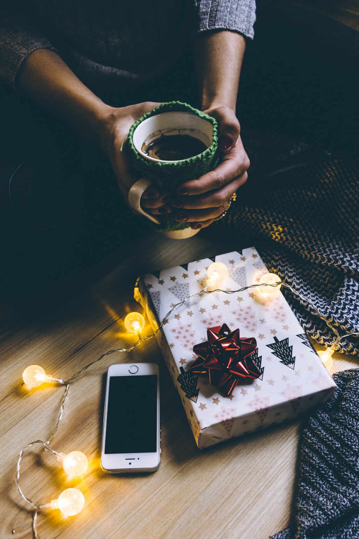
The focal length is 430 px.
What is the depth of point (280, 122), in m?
0.569
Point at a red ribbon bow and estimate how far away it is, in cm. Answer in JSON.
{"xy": [225, 358], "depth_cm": 44.7}
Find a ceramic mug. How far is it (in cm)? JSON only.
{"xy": [155, 132], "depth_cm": 42.0}
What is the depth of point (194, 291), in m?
0.528
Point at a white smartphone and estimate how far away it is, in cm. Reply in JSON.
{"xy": [131, 419], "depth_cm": 47.7}
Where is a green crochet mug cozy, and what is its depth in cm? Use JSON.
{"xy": [174, 168], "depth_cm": 37.8}
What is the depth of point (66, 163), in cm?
53.9
